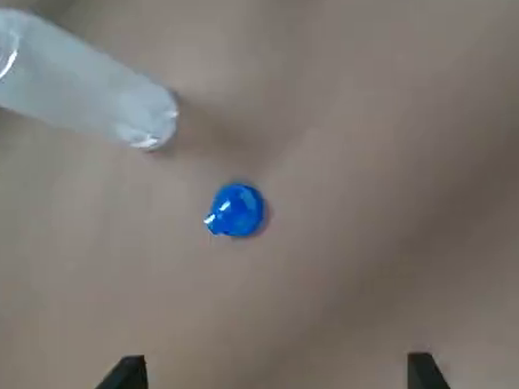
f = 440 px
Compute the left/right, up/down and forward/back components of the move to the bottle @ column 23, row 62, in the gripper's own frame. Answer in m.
Left by 0.233 metres / up by 0.146 metres / forward by 0.236 metres
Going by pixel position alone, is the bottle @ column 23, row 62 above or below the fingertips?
Above
